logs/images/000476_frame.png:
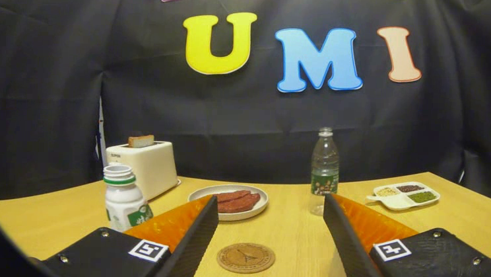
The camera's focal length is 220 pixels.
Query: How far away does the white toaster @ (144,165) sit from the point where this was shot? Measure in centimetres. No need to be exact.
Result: 52cm
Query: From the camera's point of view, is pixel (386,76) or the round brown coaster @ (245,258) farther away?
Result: pixel (386,76)
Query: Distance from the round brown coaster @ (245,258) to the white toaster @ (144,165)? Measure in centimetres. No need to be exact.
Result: 37cm
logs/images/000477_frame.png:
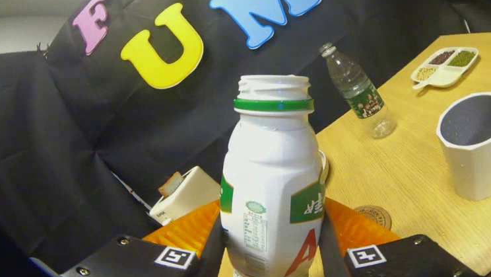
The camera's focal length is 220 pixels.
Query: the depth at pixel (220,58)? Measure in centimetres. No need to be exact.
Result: 74cm
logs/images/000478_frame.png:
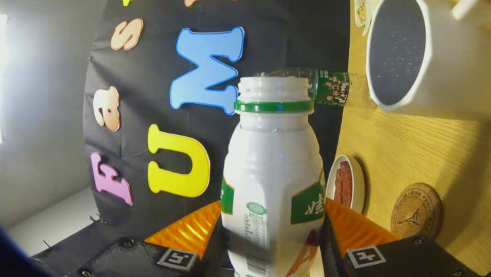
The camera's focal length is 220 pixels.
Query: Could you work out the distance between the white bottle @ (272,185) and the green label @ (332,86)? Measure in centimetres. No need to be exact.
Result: 28cm
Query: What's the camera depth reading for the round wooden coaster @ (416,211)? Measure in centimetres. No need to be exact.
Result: 16cm
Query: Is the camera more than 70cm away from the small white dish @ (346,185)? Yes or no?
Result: no
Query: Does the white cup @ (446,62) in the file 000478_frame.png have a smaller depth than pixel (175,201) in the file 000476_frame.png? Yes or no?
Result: yes
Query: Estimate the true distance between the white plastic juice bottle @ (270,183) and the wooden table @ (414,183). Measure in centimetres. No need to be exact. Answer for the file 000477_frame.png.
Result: 25cm
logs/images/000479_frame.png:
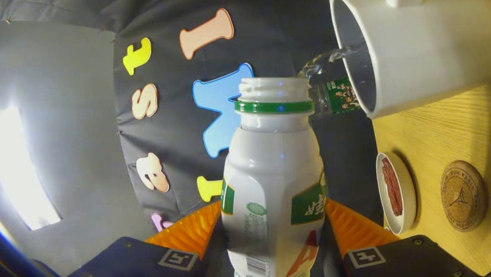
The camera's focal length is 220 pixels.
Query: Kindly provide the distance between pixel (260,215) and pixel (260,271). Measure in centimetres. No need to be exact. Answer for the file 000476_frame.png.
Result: 20cm
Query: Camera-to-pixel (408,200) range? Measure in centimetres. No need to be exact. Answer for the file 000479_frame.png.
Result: 26cm
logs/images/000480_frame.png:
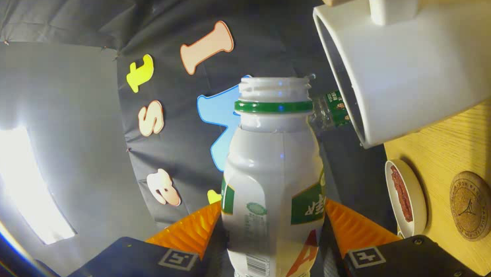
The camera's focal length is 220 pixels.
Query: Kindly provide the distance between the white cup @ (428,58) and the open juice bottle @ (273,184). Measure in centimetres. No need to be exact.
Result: 9cm
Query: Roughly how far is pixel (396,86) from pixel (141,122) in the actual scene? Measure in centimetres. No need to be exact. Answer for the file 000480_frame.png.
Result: 133cm
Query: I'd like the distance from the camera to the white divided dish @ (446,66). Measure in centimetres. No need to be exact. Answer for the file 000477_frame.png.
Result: 32cm
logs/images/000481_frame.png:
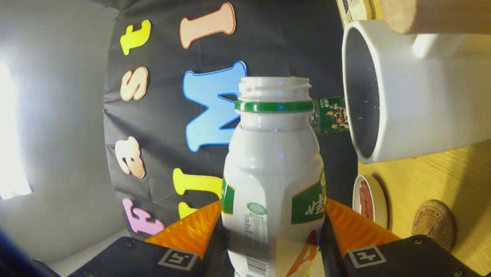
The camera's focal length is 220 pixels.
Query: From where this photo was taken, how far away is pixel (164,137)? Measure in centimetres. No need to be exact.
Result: 98cm
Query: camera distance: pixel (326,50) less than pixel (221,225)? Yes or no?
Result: no
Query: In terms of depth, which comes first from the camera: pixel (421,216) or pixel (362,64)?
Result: pixel (362,64)
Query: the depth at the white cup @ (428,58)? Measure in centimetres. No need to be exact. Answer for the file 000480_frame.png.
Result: 6cm
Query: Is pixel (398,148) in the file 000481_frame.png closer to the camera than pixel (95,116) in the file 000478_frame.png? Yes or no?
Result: yes
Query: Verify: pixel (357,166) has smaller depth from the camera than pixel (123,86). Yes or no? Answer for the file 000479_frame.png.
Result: yes
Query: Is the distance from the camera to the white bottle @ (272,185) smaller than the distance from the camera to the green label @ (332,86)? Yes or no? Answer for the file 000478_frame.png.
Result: yes
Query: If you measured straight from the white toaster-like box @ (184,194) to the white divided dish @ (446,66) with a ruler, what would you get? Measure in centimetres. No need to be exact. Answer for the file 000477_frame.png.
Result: 71cm
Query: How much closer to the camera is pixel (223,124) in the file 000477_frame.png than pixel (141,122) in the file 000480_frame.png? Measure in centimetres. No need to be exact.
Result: 40cm
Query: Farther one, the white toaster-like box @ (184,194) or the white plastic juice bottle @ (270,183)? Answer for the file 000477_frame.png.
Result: the white toaster-like box
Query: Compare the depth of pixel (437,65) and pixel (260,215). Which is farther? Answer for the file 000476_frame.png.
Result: pixel (437,65)
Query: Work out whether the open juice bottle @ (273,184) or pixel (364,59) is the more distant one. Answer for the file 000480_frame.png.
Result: the open juice bottle @ (273,184)
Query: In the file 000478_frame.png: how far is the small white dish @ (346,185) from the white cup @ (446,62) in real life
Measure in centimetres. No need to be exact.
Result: 36cm
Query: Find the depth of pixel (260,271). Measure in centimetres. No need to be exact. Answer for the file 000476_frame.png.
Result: 26cm
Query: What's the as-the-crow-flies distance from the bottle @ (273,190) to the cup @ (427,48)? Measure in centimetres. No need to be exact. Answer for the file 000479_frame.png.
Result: 10cm
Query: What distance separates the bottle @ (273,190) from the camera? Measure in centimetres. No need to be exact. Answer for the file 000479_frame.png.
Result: 9cm
